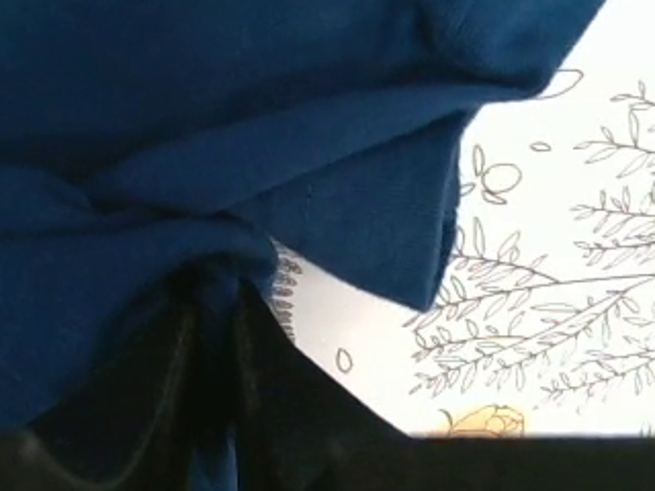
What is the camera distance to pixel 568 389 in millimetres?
181

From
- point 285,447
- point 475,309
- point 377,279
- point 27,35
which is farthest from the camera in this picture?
point 475,309

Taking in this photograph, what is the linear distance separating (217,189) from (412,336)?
58mm

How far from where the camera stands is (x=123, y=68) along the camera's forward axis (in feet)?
0.405

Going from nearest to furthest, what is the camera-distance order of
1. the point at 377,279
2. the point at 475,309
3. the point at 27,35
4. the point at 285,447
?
the point at 285,447 → the point at 27,35 → the point at 377,279 → the point at 475,309

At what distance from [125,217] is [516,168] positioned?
7.0 centimetres

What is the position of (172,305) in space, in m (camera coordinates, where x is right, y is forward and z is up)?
(-0.025, 0.128, -0.010)

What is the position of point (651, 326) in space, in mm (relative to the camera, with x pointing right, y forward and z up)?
(66, 175, -16)

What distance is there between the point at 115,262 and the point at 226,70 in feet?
0.117

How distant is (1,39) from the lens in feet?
0.386

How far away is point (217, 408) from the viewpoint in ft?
0.429

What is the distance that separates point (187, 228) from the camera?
5.10 inches

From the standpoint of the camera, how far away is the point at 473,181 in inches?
5.88

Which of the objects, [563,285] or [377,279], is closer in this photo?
[377,279]

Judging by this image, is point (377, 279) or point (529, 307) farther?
point (529, 307)

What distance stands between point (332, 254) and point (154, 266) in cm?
3.2

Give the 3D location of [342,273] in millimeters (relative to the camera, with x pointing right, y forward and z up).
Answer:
(2, 145, -5)

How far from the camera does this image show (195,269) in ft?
0.439

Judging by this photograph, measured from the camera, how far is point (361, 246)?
0.464 feet

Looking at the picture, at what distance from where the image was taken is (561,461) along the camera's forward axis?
36mm

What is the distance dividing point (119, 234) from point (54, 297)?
0.015 meters

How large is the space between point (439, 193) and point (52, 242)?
63 millimetres
